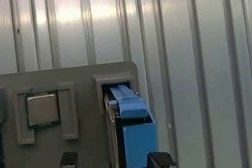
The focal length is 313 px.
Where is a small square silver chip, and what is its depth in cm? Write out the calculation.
Location: (41, 110)
Edge pixels: (41, 93), (44, 124)
Size in pixels = sqrt((44 - 41)^2 + (124 - 93)^2) = 31 px
True size ≈ 3.3 cm
Depth = focal length * true size / size in pixels = 313 * 3.3 / 31 = 33.3 cm
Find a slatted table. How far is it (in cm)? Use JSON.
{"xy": [198, 35], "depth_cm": 35.6}
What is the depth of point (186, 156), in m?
0.348
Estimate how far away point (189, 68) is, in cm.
35.2
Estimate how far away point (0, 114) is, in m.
0.322
